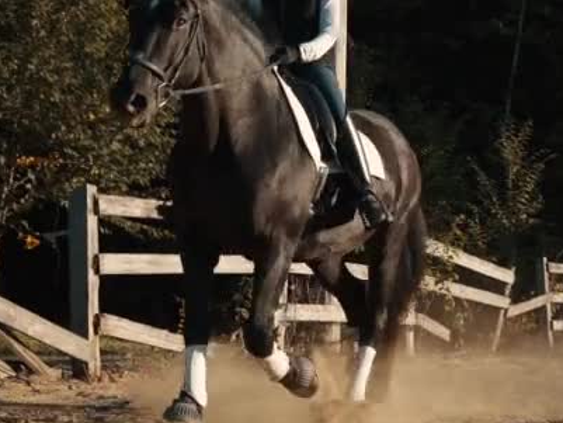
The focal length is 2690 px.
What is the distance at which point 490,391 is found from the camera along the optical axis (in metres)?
21.6

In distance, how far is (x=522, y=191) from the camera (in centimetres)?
3802

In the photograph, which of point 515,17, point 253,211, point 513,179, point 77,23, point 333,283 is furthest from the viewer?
point 515,17

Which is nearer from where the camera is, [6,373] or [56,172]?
[6,373]

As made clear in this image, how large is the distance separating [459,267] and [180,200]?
21.9m

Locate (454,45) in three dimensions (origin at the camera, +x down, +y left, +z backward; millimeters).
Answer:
(-3265, -3403, -52967)

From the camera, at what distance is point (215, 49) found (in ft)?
46.9

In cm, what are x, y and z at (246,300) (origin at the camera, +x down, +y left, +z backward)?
(93, 37, -2839)

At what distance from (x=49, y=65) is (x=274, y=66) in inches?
674

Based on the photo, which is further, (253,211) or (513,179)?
(513,179)

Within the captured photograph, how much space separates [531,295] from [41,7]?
980 centimetres

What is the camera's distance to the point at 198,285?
48.4 feet

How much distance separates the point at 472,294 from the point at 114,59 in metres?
5.36

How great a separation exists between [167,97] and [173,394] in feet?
18.2

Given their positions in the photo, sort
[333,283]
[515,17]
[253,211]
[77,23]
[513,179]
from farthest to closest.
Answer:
[515,17], [513,179], [77,23], [333,283], [253,211]

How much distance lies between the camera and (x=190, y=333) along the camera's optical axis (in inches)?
580

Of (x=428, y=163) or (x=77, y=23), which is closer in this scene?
(x=77, y=23)

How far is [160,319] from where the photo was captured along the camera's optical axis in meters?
41.5

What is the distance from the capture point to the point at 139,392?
739 inches

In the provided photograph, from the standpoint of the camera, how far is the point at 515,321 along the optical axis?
36644mm

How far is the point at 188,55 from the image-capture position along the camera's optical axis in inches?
539

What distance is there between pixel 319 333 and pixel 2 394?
30.1ft

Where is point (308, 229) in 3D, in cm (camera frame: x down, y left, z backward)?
(11, -16, -1603)
